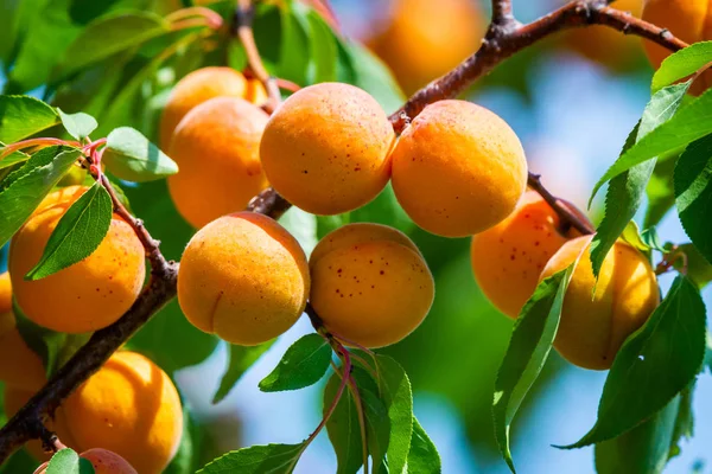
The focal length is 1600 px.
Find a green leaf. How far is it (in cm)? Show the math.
Pixel: (528, 352)
Opposite edges: (500, 449), (576, 262)
Apparent size = √((576 − 500)² + (449 − 262)²) = 202 px
Actual size ≈ 6.7 cm
Depth = focal length × actual size ÷ apparent size = 1600 × 6.7 ÷ 202 = 53.1 cm
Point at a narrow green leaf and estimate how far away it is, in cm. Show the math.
Pixel: (631, 178)
Opposite edges: (593, 273), (672, 85)
Apparent size = √((672 − 593)² + (273 − 85)²) = 204 px
Actual size ≈ 6.5 cm
Depth = focal length × actual size ÷ apparent size = 1600 × 6.5 ÷ 204 = 51.0 cm
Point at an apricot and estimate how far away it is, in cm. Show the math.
Pixel: (77, 281)
Opposite edges: (10, 245), (135, 296)
Apparent size = √((135 − 10)² + (296 − 245)²) = 135 px
Actual size ≈ 4.7 cm
Depth = focal length × actual size ÷ apparent size = 1600 × 4.7 ÷ 135 = 55.7 cm
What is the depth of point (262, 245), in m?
0.519
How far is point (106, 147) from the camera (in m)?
0.546
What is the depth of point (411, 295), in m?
0.534
